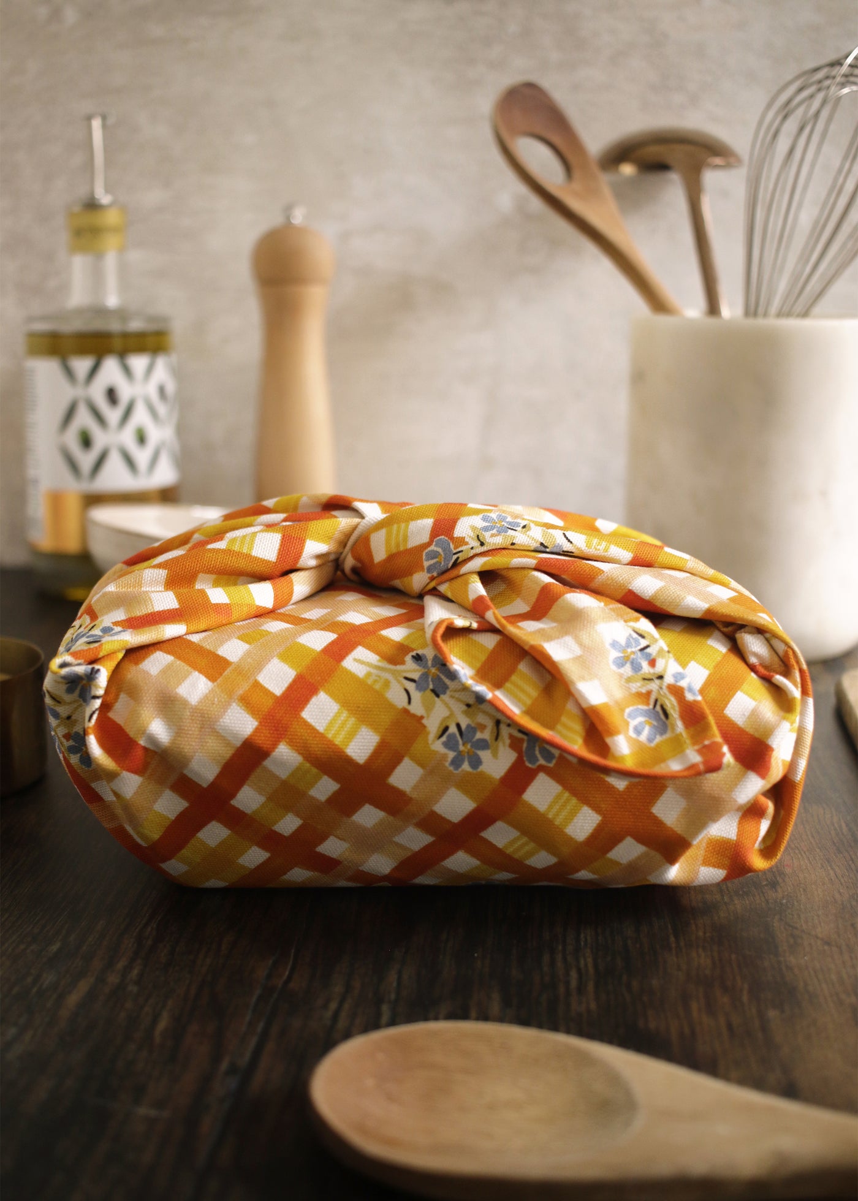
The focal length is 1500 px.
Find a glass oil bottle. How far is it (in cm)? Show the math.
Location: (94, 399)
Edges: (79, 597), (101, 118)
Size in pixels = √((101 - 79)² + (597 - 118)²) = 480 px
Real size ≈ 26.0 cm
Depth = focal length × real size / size in pixels = 1500 × 26.0 / 480 = 81.2 cm
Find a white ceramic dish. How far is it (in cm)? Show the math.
Location: (138, 527)
Edges: (87, 540), (225, 510)
Size in pixels = √((225 - 87)² + (540 - 510)²) = 141 px
Real size ≈ 7.4 cm
Depth = focal length × real size / size in pixels = 1500 × 7.4 / 141 = 78.7 cm
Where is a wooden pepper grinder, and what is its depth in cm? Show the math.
Location: (293, 361)
Edges: (293, 206), (293, 491)
Size in pixels = 491 - 206 = 285 px
Real size ≈ 15.5 cm
Depth = focal length × real size / size in pixels = 1500 × 15.5 / 285 = 81.6 cm
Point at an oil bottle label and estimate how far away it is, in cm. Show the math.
Location: (98, 426)
Edges: (29, 481), (173, 369)
Size in pixels = √((173 - 29)² + (481 - 369)²) = 182 px
Real size ≈ 9.9 cm
Depth = focal length × real size / size in pixels = 1500 × 9.9 / 182 = 81.6 cm
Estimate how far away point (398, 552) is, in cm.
57.5
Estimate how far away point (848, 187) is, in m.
0.821
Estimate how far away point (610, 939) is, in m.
0.551
